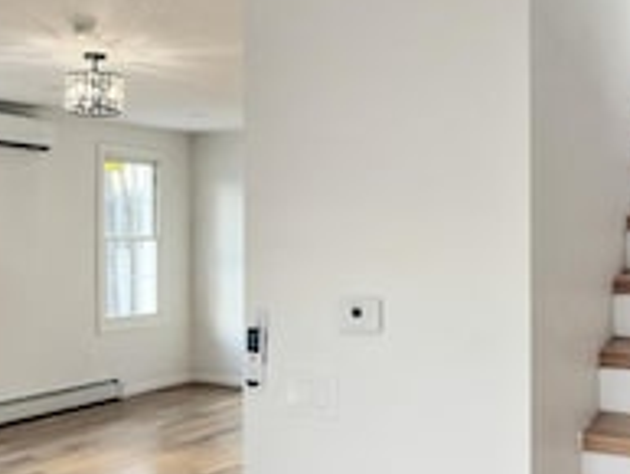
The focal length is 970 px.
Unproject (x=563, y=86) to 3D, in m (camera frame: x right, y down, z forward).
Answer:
(0.57, -0.34, 2.34)

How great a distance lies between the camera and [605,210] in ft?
9.35

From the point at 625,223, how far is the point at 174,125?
5930mm

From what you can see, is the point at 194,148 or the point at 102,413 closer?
the point at 102,413

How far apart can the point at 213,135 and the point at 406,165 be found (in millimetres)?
7145

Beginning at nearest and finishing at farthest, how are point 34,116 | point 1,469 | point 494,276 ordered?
point 494,276 → point 1,469 → point 34,116

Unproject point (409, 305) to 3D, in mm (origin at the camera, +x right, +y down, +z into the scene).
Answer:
(210, 160, 2189)

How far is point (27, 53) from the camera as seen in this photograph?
5.06m

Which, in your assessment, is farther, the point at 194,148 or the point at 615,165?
the point at 194,148

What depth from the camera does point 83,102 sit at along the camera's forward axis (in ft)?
15.8

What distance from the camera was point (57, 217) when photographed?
7.57 meters

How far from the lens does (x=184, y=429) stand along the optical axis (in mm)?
7002

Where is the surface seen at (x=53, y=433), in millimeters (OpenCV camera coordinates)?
(-1897, 1425, 6789)

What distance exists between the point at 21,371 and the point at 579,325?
5591 mm

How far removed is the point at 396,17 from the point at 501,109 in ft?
1.10

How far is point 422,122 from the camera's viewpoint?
2193mm

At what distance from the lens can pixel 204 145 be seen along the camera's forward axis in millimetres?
9256

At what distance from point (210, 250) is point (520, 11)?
729cm

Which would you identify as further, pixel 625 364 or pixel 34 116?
pixel 34 116

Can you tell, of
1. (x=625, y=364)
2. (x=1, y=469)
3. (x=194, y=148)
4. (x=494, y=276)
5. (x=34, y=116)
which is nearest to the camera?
(x=494, y=276)

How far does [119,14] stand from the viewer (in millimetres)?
4238

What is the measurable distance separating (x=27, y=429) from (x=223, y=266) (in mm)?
2832

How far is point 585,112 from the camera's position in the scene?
2.59m
